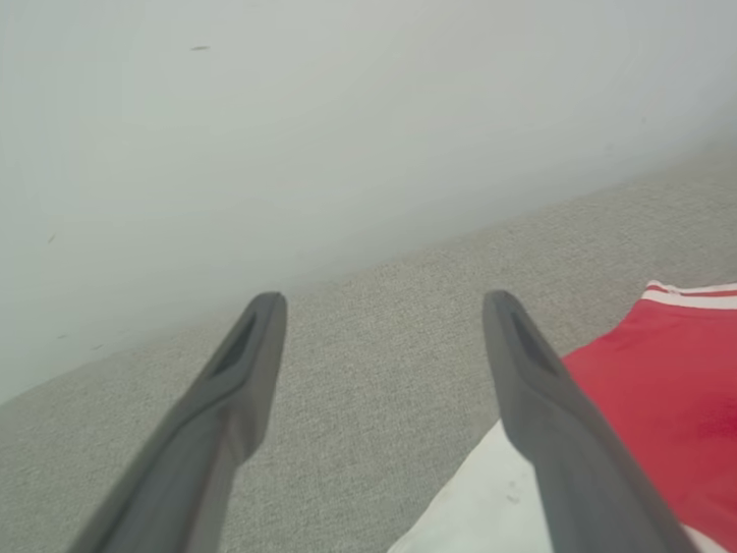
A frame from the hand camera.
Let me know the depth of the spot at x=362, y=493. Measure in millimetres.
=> 235
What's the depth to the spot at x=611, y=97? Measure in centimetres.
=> 48.4
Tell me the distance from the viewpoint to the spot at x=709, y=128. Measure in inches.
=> 20.3
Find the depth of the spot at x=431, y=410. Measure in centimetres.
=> 26.1
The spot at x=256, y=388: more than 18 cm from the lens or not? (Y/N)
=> N
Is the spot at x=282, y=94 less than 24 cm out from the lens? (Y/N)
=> N
